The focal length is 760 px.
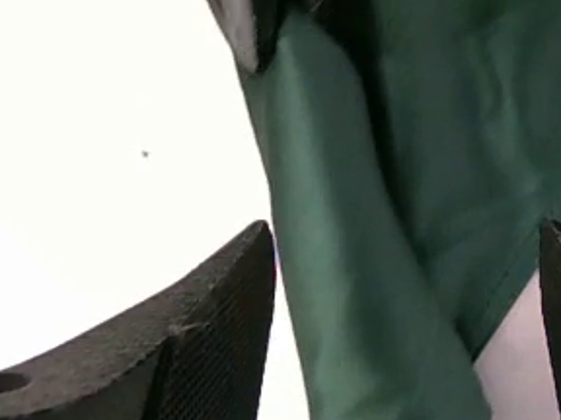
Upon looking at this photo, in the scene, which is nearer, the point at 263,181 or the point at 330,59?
the point at 330,59

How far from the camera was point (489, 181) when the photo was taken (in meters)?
0.21

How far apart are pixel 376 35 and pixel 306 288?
0.239 feet

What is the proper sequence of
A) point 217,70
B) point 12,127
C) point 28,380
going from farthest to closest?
point 12,127 → point 217,70 → point 28,380

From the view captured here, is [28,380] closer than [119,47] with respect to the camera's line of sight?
Yes

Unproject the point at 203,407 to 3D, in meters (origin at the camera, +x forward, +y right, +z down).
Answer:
(0.103, -0.009, 0.025)

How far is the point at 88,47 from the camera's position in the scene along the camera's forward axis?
236 millimetres

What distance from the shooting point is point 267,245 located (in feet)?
0.47

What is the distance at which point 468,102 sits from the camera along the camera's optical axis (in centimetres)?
20.7

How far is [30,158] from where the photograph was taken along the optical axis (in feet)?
0.81

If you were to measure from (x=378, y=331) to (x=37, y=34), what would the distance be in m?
0.14

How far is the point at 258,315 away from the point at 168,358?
4.0 centimetres

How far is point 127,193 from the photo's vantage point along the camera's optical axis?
240 mm

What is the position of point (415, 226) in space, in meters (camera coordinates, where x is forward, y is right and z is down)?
(0.216, 0.039, 0.005)

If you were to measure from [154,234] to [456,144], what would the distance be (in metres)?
0.10

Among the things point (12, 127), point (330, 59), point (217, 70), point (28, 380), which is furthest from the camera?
point (12, 127)

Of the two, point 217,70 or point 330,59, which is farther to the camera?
point 217,70

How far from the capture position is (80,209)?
0.24 metres

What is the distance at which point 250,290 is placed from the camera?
4.99 inches

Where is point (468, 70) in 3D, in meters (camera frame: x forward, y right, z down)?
(0.206, 0.052, -0.039)

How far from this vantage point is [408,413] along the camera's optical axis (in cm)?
19.7

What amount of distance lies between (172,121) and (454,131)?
8.4 centimetres

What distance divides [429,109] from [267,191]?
0.05 m
